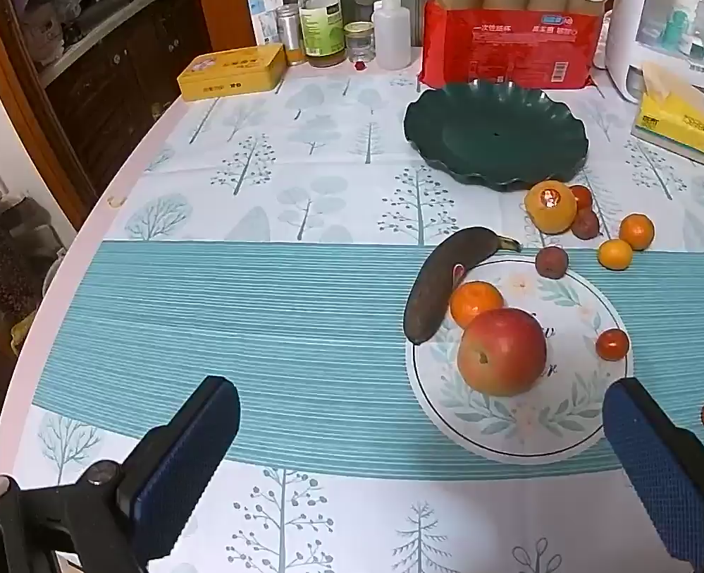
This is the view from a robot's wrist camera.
In terms of distance from the camera, does pixel (557, 173) exceed pixel (290, 32)? True or false?
False

checking depth order, pixel (220, 391) or pixel (429, 354) nearer the camera? Tell me briefly.
That's pixel (220, 391).

Which one's nearer, pixel (127, 371) or pixel (354, 488)? Tell me briefly.
Pixel (354, 488) is nearer.

Estimate the distance that separates pixel (127, 371) and pixel (429, 354). Use meters. No need to be exact. Tell me briefly.
My estimate is 0.29m.

Tell me the distance from the viewpoint to pixel (484, 196). Use meters. No need to be exact. Tell me briefly.
Pixel (484, 196) sits about 0.47m away.

What is the true 3D distance from pixel (220, 391) to pixel (290, 32)? Use meters. No need to be exact. Tell me briefly.
approx 0.75m

How far do you reckon pixel (484, 196) is from pixel (354, 488)? Use meters. No need to be exact. Tell me briefly.
That's roughly 0.34m.

